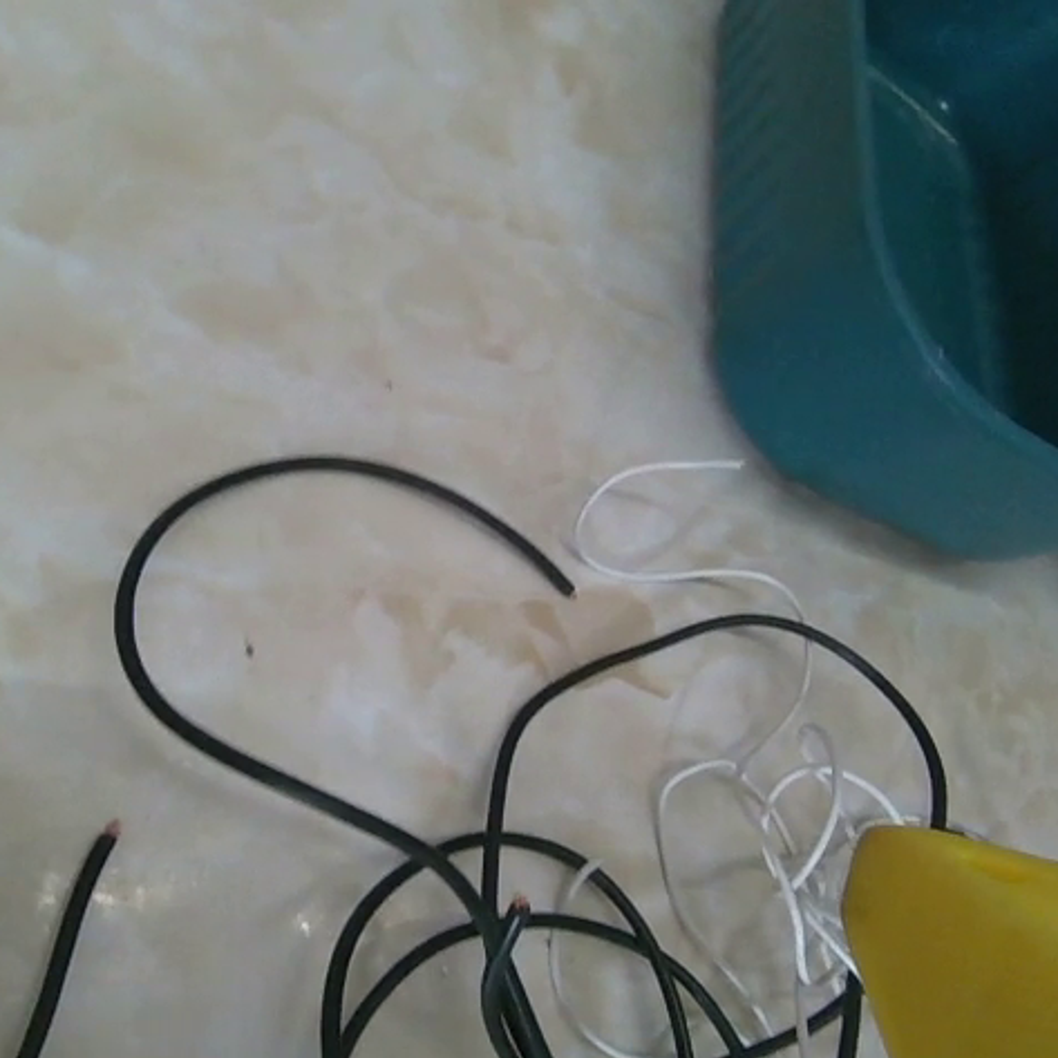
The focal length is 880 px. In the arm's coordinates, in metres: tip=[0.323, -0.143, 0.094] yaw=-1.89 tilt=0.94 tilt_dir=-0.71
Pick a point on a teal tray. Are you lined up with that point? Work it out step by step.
Teal tray: at (922, 267)
Going straight down, the gripper lands at: (204, 879)
Gap right in the picture ≈ 0.253 m
Gap up in the picture ≈ 0.224 m
Picture right, in the arm's axes = (cos(yaw), sin(yaw)) = (cos(-1.89), sin(-1.89)) = (-0.314, -0.949)
Picture up, in the arm's axes = (-sin(yaw), cos(yaw)) = (0.949, -0.314)
Move = gap right × picture right + gap up × picture up = 0.253 × (-0.314, -0.949) + 0.224 × (0.949, -0.314) = (0.133, -0.310) m
Goal = tip + move = (0.323, -0.143) + (0.133, -0.310) = (0.456, -0.453) m
Length of the move = √(0.133² + (-0.310)²) = 0.337 m
Lined up (within 0.02 m)? 0.337 ≥ 0.02, so no
